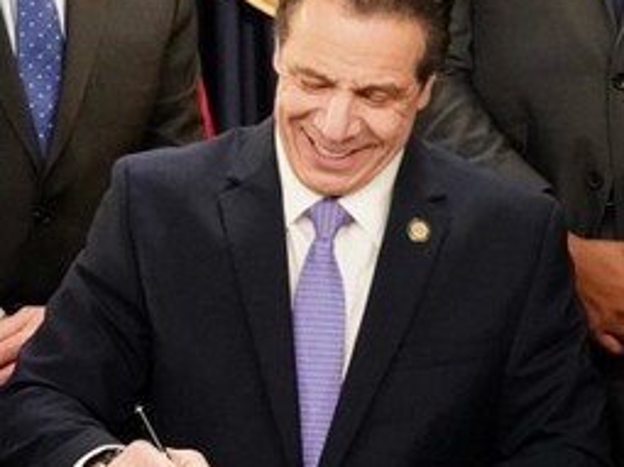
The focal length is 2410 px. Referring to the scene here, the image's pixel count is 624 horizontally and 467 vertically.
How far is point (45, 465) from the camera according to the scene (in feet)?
9.83

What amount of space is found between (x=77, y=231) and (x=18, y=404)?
872mm

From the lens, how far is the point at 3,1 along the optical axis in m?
4.03

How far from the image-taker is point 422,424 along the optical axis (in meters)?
3.09

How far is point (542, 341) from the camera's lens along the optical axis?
3.16 meters

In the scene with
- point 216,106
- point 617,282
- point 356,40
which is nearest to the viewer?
point 356,40

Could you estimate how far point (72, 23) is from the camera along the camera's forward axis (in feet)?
13.1

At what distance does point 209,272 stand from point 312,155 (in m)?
0.20

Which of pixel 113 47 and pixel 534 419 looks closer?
pixel 534 419

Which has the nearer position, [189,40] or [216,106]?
[189,40]

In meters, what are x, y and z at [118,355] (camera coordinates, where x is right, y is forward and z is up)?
(-0.25, 3.17, -0.16)

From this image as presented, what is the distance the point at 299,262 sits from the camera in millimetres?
3167

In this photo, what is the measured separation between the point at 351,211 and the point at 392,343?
0.65ft

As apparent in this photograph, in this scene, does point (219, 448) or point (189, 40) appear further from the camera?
point (189, 40)

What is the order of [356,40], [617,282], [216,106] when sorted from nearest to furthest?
[356,40]
[617,282]
[216,106]

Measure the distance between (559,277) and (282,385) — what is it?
40 centimetres

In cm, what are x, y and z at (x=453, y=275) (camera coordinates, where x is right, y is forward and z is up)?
(18, 314, -5)

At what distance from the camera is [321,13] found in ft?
10.1

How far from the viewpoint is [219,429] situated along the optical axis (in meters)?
3.10

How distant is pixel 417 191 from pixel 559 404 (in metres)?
0.33

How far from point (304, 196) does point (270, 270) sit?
12cm

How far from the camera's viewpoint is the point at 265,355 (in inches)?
121

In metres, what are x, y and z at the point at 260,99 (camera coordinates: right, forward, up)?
(-0.13, 6.13, 0.34)
